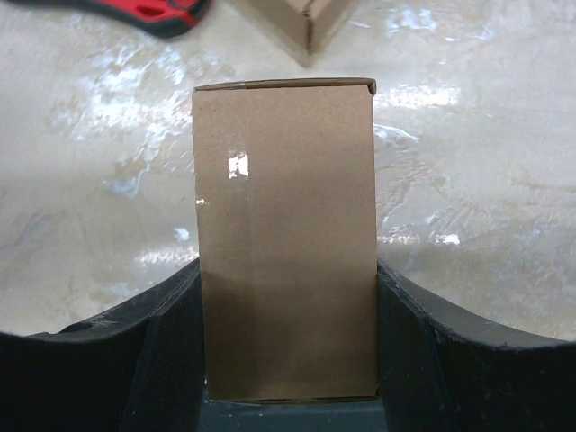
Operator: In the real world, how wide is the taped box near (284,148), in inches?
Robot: That'd be about 2.3in.
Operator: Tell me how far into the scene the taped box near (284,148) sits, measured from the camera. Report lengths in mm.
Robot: The depth is 115mm.
